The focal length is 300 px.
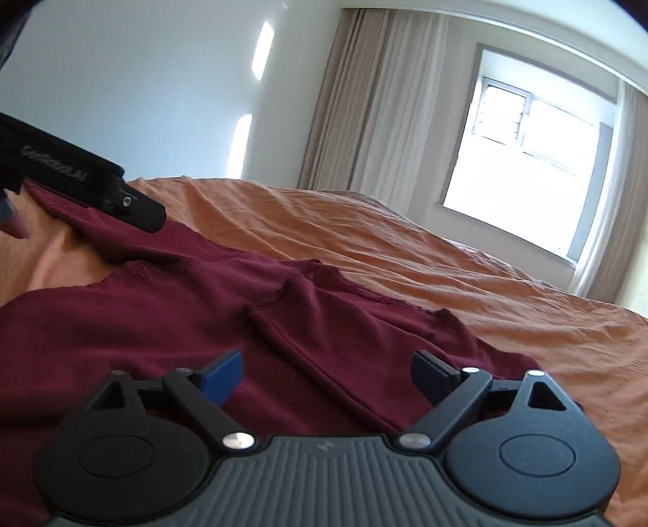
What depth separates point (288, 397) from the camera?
0.638 feet

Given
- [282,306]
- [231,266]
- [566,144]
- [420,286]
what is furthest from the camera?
[566,144]

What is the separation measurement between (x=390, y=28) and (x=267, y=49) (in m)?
1.236

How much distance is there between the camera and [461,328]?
30.5 centimetres

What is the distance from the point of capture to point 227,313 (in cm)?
25.8

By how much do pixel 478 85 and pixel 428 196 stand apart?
1.192m

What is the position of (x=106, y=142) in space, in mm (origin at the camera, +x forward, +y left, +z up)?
(1113, 1133, 720)

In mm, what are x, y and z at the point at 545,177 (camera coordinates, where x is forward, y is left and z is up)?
(2295, -2195, 1054)

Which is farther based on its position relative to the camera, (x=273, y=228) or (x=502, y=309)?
(x=273, y=228)

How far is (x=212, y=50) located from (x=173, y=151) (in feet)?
2.289

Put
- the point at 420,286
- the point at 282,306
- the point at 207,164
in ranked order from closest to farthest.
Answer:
the point at 282,306
the point at 420,286
the point at 207,164

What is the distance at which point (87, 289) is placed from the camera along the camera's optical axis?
0.200 meters

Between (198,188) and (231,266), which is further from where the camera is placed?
(198,188)

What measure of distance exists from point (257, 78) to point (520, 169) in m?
2.536

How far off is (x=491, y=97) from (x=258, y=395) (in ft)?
11.219

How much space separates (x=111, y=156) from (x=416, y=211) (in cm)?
231.6

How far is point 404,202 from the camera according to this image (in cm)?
244.0

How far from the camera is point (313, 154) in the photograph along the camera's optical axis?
2.651m

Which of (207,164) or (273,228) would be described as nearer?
(273,228)

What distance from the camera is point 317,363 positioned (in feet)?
0.749

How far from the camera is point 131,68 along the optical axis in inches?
39.37

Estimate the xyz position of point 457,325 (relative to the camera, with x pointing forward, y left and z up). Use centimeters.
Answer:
(30.8, -14.4, -4.7)

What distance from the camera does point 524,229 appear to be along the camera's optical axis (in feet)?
8.197
